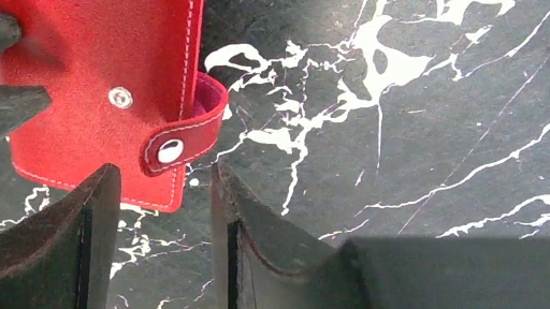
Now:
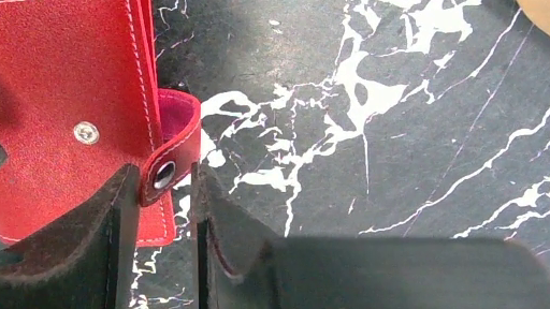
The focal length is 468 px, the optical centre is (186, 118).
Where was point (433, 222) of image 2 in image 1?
[446, 207]
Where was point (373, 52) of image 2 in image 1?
[397, 17]
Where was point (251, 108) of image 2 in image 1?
[262, 64]
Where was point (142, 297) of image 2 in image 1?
[144, 237]
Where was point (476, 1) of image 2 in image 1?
out of view
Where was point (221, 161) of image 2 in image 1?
[228, 115]
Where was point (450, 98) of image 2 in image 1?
[480, 77]
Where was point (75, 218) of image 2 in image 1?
on the gripper
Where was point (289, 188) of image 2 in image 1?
[295, 151]
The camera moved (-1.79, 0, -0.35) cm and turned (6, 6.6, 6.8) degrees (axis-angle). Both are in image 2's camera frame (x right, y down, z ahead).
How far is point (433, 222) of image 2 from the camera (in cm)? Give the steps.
Same point in image 1: (446, 207)
Lens distortion: small
Corrected for the turn = (446, 207) rotated by (-6, -6.6, -6.8) degrees = (395, 225)
Disparity in x = 395 - 433 = -38 px
Pixels from centre = 395 - 186 = 209 px
Depth = (focal length * move right - pixels from centre * move ahead) / disparity = (468 * (-1.79) - 209 * (-0.35)) / (-38) = (-837.72 - (-73.15)) / (-38) = -764.57 / (-38) = 20.1 cm
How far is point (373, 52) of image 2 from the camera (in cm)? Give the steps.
Same point in image 1: (397, 17)
Lens distortion: small
Corrected for the turn = (397, 17) rotated by (-6, -6.6, -6.8) degrees = (322, 51)
Disparity in x = 322 - 373 = -51 px
Pixels from centre = 322 - 186 = 136 px
Depth = (focal length * move right - pixels from centre * move ahead) / disparity = (468 * (-1.79) - 136 * (-0.35)) / (-51) = (-837.72 - (-47.6)) / (-51) = -790.12 / (-51) = 15.5 cm
